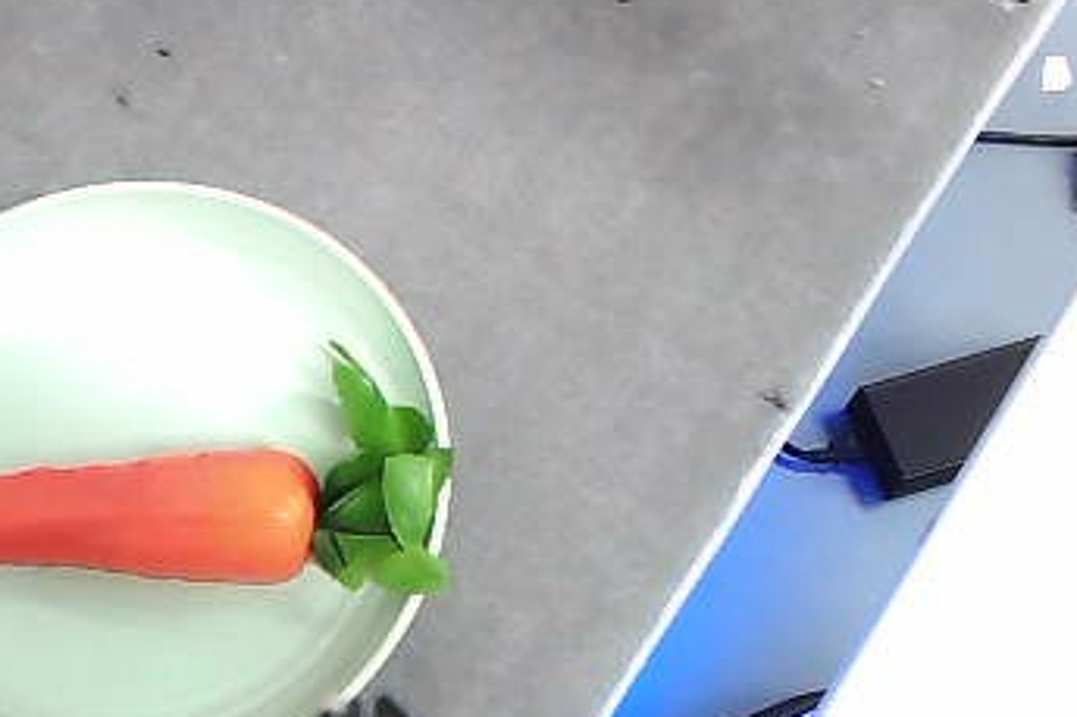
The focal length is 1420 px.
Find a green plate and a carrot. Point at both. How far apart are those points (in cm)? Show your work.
Green plate: pixel (98, 324), depth: about 47.6 cm
Carrot: pixel (201, 518), depth: about 41.9 cm
Offset in the image plane: about 7.5 cm
Depth offset = 47.6 - 41.9 = 5.7 cm
Distance = sqrt(offset in the image plane^2 + depth offset^2) = sqrt(7.5^2 + 5.7^2) = 9.4 cm
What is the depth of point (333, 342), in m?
0.462
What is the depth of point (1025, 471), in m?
0.443
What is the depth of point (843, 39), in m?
0.507
